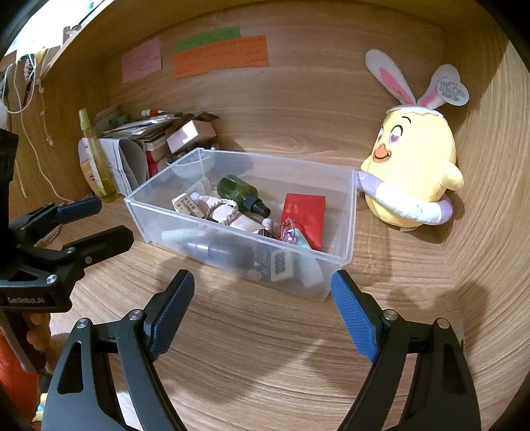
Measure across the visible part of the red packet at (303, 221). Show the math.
Actual size ~ 5.4 cm
Opposite edges: (281, 219), (323, 223)
Apparent size = sqrt((323 - 281)**2 + (223 - 219)**2) = 42 px
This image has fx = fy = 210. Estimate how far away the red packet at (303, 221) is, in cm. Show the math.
Distance from the camera = focal length * actual size / apparent size = 210 * 5.4 / 42 = 27.0 cm
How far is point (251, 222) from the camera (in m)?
0.243
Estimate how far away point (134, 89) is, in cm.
36.2
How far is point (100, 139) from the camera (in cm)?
29.6
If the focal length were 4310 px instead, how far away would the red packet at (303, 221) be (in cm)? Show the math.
Distance from the camera = focal length * actual size / apparent size = 4310 * 5.4 / 42 = 554.1 cm
